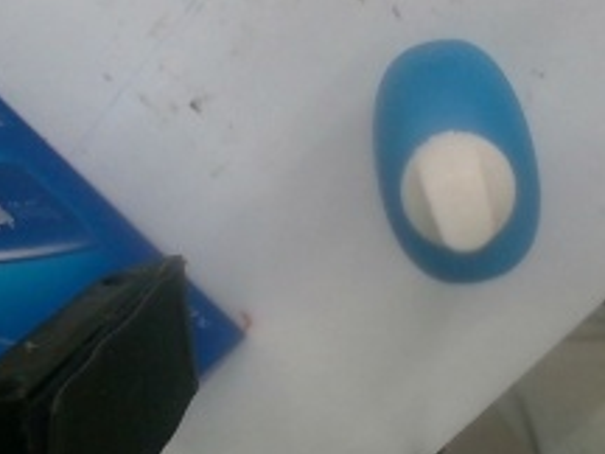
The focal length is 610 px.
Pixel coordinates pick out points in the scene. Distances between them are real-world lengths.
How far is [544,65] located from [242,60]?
6.96 inches

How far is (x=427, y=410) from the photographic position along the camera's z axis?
37.6 cm

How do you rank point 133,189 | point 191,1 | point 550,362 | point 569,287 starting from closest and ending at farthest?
point 569,287, point 191,1, point 133,189, point 550,362

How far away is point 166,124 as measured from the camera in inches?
15.34

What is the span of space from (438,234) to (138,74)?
0.280m

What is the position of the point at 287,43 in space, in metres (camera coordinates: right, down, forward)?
(-0.008, -0.108, 0.364)

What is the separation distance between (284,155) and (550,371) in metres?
0.293

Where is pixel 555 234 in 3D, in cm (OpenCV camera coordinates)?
(15.0, 0.4, 34.1)

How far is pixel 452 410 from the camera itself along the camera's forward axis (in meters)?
0.372

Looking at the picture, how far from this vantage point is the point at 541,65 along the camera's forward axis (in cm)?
32.9

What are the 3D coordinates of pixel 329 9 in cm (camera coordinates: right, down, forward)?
(1.6, -12.6, 35.5)

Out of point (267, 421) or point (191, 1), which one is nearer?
point (191, 1)

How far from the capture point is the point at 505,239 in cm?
17.2

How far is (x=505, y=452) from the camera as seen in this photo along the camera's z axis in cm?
98.2

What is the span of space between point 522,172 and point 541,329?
21.1cm

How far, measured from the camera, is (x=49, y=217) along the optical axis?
1.138 ft

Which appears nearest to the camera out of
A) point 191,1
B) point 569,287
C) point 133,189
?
point 569,287

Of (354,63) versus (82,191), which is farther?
(82,191)

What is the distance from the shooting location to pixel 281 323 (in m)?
0.391

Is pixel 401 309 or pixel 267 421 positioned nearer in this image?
pixel 401 309

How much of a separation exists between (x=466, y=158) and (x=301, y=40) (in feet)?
0.731

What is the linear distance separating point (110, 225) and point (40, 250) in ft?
0.221

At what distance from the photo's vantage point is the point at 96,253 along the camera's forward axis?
0.353m
